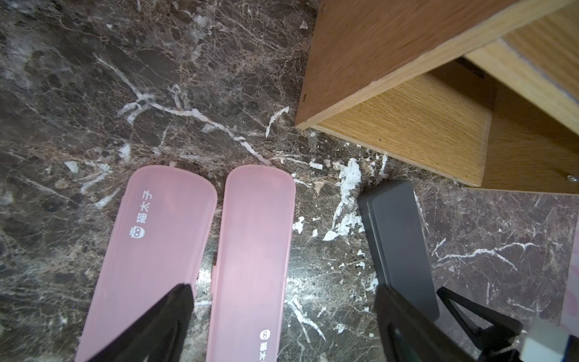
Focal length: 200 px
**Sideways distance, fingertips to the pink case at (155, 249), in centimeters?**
10.9 to the left

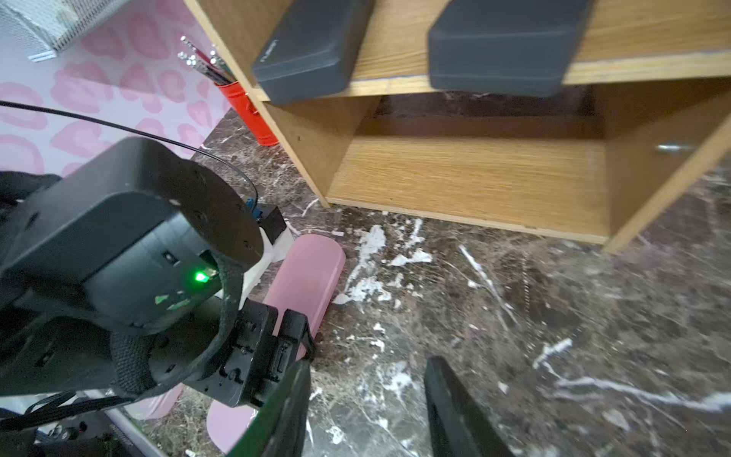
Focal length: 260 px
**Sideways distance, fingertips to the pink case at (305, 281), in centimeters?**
6.9 to the left

